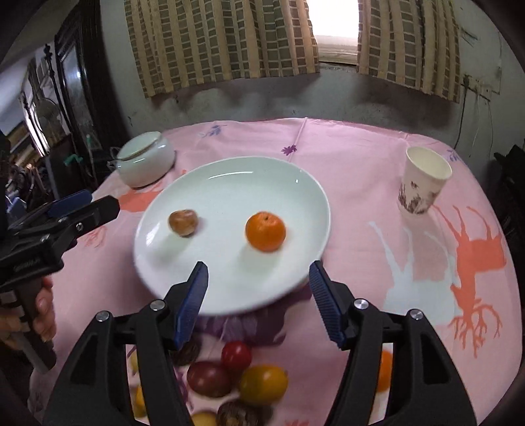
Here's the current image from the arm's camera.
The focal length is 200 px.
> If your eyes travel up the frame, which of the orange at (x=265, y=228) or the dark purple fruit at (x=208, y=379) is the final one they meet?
the orange
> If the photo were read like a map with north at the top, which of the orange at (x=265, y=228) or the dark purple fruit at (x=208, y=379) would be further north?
the orange
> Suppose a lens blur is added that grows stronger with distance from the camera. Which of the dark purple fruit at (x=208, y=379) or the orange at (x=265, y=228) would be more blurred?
the orange
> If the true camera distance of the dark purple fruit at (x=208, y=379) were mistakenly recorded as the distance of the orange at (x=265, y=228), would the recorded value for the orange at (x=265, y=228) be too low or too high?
too low
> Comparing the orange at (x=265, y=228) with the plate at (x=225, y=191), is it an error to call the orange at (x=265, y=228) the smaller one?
no
